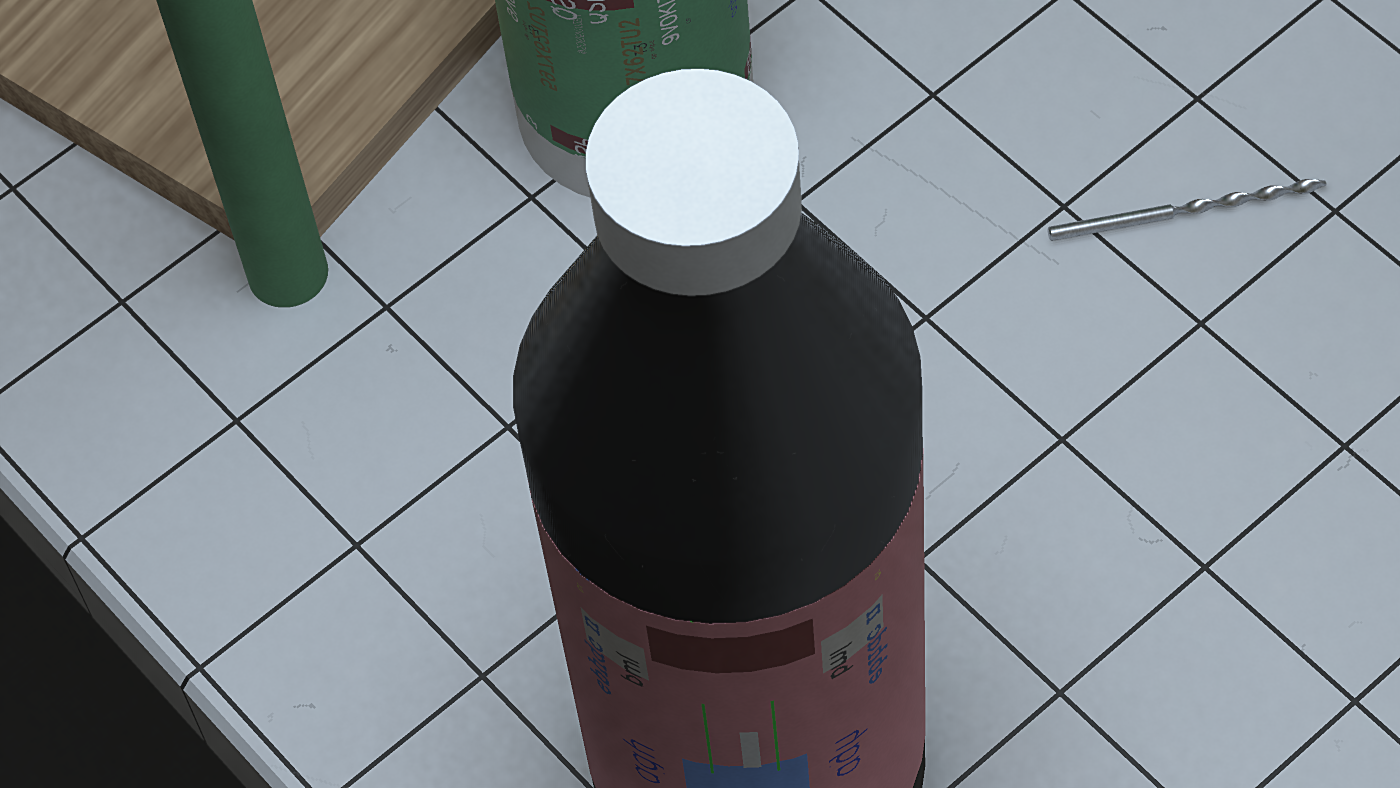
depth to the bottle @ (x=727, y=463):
505 mm
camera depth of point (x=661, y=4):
664 mm
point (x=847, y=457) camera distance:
513 mm
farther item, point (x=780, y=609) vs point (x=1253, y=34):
Point (x=1253, y=34)
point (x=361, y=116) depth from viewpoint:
722 mm
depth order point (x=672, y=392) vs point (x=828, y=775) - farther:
Point (x=828, y=775)
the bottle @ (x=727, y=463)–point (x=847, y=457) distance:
20 mm
